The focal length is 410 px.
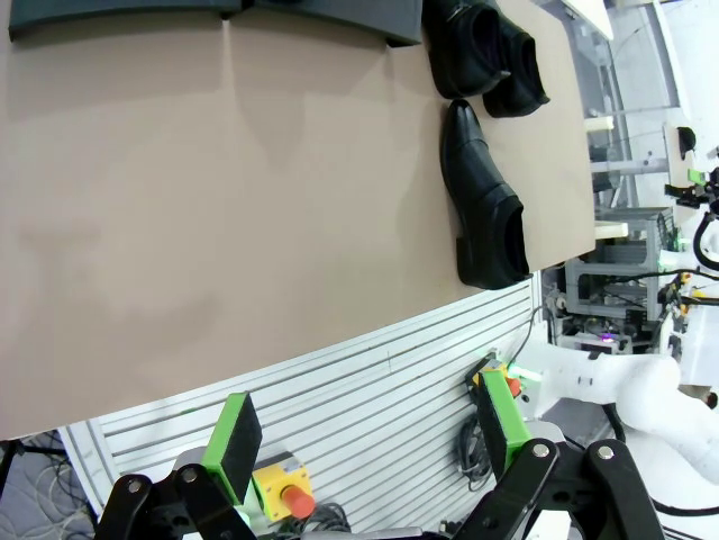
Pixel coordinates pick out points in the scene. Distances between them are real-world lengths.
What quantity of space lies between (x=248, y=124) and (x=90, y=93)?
0.538 feet

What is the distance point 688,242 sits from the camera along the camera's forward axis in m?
2.224

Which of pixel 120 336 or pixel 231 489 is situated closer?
pixel 231 489

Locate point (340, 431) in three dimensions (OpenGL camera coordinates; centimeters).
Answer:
(-3.4, -25.7, -64.6)

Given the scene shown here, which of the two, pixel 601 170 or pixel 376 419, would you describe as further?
pixel 601 170

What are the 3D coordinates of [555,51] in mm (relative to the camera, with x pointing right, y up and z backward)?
(457, 530, -784)

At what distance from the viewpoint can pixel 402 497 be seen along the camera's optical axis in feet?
2.452

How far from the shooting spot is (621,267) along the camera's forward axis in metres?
2.168

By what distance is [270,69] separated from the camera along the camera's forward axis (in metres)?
0.390

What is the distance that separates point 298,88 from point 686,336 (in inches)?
101.29

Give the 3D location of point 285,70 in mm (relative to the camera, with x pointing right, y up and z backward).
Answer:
(-82, 224, -401)

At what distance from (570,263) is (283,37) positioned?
2496mm

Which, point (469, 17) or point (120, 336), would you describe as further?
point (469, 17)

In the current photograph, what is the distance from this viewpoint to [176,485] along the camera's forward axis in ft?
0.297

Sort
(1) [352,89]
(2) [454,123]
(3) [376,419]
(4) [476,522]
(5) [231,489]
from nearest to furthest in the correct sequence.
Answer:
(4) [476,522] → (5) [231,489] → (1) [352,89] → (2) [454,123] → (3) [376,419]

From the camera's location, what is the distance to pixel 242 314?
0.393 meters

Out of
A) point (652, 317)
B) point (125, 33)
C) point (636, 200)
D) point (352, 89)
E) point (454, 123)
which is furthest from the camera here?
point (636, 200)

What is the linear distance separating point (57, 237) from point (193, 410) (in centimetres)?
30.5

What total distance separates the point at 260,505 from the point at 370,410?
0.249 m

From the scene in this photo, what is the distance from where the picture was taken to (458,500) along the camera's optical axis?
856 millimetres

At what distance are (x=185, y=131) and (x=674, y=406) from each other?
901 millimetres

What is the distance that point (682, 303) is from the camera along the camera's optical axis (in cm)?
211.3

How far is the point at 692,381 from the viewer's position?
5.724 ft
